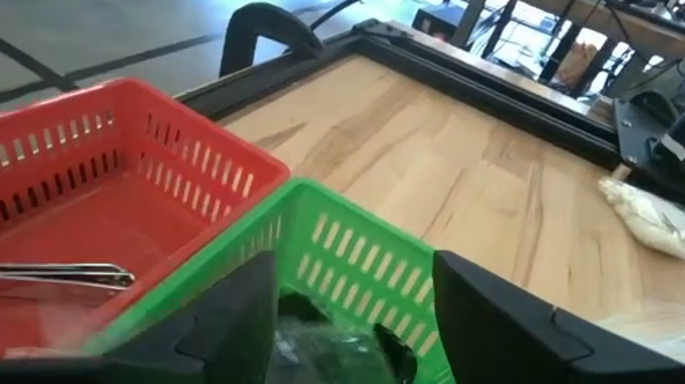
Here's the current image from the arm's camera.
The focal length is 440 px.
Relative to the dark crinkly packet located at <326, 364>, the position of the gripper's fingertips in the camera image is higher.
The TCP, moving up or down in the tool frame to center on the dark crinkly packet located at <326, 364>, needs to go 6.3 cm down.
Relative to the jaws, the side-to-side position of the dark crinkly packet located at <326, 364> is 0.9 cm to the left.
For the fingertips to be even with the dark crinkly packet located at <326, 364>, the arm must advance 3.6 cm.
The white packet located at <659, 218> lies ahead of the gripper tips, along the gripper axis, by 22.0 cm.
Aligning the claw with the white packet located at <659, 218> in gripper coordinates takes 25.7 cm to the right and 8.4 cm down.
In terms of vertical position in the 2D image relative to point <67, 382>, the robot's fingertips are further up.
